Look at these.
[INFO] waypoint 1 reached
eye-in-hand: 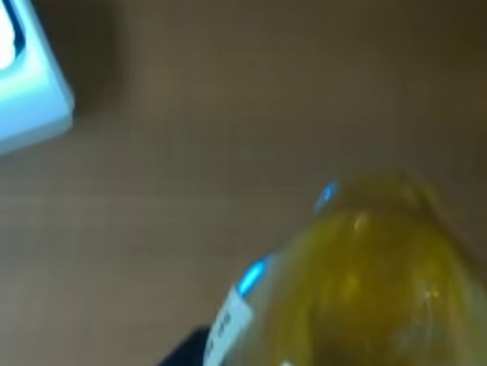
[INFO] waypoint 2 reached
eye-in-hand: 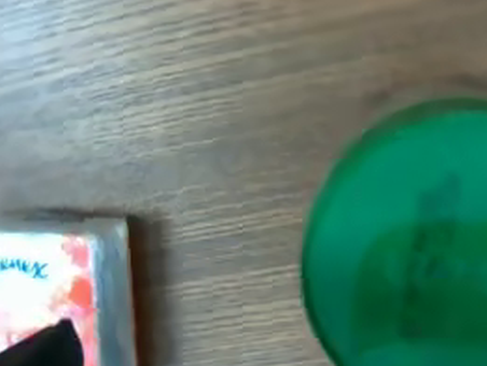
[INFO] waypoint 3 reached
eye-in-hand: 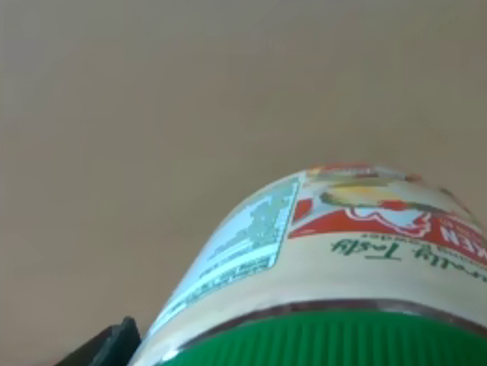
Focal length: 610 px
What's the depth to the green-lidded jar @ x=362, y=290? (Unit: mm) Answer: 70
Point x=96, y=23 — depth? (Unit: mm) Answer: 220
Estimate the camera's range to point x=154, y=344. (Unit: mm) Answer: 80
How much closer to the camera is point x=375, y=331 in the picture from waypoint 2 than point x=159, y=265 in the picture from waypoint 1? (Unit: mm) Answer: 296
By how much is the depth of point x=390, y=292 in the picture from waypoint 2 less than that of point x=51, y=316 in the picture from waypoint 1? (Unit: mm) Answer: 292
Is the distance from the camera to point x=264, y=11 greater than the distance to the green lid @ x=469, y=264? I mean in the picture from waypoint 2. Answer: yes
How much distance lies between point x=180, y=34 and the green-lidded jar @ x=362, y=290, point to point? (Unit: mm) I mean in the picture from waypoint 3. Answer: 162
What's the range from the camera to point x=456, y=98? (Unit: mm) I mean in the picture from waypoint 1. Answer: 443
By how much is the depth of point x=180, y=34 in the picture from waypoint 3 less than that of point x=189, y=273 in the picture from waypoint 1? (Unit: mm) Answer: 201
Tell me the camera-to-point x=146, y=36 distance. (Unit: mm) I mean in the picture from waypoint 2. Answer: 210
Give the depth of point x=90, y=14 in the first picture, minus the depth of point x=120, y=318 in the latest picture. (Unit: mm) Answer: 63
